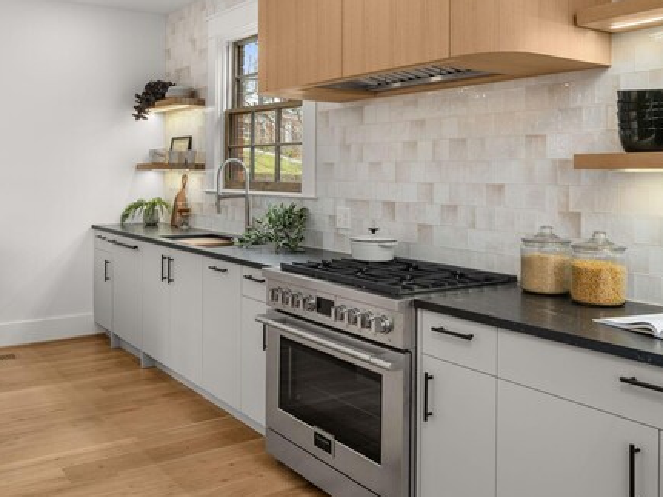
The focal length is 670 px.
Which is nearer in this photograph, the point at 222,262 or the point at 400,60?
the point at 400,60

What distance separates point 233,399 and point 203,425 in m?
0.23

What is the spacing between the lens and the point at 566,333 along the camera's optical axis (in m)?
1.84

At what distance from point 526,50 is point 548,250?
0.68 meters

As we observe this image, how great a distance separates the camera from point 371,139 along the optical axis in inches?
133

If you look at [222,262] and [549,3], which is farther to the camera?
[222,262]

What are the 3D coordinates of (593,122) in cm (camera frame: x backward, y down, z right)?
(-243, -44, 91)

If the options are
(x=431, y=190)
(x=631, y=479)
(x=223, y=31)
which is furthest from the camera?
(x=223, y=31)

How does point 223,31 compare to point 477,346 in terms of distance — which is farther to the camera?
point 223,31

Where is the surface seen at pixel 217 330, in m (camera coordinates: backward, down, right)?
(-3.52, 0.43, -0.61)

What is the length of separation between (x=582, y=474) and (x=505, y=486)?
0.92 ft

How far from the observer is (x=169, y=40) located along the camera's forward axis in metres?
5.46

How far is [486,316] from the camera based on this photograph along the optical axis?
2.07m

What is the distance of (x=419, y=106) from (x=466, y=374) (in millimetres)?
1412

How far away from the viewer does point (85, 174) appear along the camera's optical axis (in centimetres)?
520

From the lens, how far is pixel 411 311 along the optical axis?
7.55ft

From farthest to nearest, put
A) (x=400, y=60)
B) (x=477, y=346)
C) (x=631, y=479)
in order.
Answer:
(x=400, y=60) → (x=477, y=346) → (x=631, y=479)

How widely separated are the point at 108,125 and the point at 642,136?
167 inches

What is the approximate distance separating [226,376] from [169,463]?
589 mm

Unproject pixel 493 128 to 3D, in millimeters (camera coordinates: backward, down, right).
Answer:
(-2774, -485, 646)

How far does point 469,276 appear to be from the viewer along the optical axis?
106 inches

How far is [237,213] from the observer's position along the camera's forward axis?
15.0ft

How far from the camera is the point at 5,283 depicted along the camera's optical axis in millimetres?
4901
